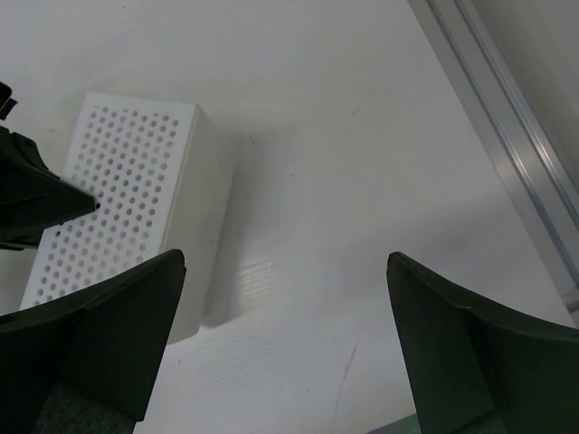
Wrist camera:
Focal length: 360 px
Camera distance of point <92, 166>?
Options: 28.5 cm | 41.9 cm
28.5 cm
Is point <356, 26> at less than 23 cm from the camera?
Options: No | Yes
No
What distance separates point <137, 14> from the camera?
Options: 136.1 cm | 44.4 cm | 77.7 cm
44.4 cm
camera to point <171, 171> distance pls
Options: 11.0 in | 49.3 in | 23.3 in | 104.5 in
11.0 in
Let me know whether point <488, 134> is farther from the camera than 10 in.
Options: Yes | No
Yes
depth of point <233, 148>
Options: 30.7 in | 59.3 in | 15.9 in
15.9 in
